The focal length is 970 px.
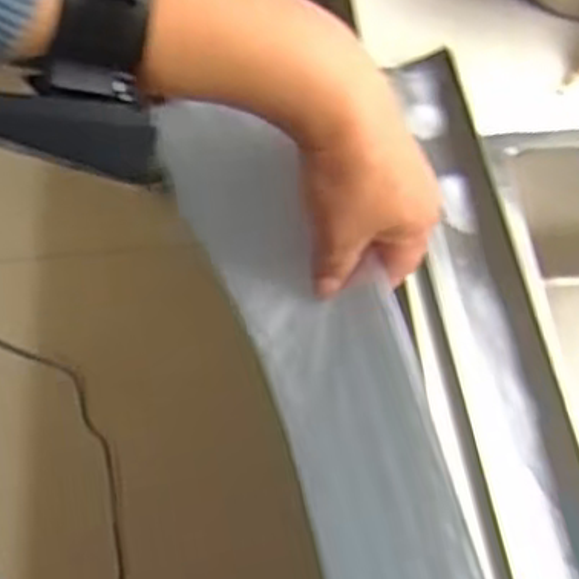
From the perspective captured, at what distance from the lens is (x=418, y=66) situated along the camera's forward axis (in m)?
0.838

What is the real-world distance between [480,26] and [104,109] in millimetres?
611

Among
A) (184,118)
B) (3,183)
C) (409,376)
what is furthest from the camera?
(3,183)

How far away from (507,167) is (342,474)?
0.376m

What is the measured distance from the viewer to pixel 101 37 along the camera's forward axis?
38.6cm

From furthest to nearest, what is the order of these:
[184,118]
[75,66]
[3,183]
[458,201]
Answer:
[3,183], [458,201], [184,118], [75,66]

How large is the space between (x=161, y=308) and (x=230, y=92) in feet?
4.191

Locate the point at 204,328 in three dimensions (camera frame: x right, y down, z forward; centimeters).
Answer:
(-14.2, 6.6, 165.5)

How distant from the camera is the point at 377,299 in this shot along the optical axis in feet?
1.671

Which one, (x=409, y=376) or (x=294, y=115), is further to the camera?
(x=409, y=376)

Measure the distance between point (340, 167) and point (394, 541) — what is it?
0.190 meters

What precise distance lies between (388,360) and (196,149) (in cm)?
16.1

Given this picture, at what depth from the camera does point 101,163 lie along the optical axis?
403mm

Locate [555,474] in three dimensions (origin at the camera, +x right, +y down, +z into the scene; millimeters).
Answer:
(181, 126, 653)

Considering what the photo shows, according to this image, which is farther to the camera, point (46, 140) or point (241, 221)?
point (241, 221)

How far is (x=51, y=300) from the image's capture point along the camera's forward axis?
1709mm

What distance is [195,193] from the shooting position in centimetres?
55.4

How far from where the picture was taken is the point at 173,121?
1.776ft

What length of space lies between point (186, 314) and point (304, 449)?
1137 mm

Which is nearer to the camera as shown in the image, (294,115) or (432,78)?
(294,115)

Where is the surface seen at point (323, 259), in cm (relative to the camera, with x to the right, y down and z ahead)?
(1.8, -1.6, 50.5)

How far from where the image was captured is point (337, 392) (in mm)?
527

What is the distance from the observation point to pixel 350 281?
0.520 meters
